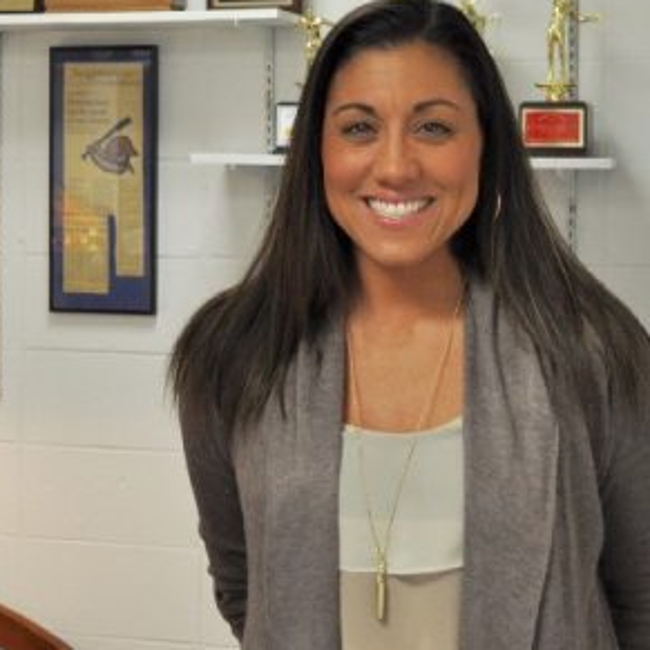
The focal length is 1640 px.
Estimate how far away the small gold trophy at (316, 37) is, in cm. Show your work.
Opposite edges: (330, 20), (305, 65)
Real size ≈ 10.3 cm
Size in pixels = √((330 − 305)² + (65 − 20)²) = 51 px
Distance = focal length × real size / size in pixels = 1640 × 10.3 / 51 = 331.2 cm
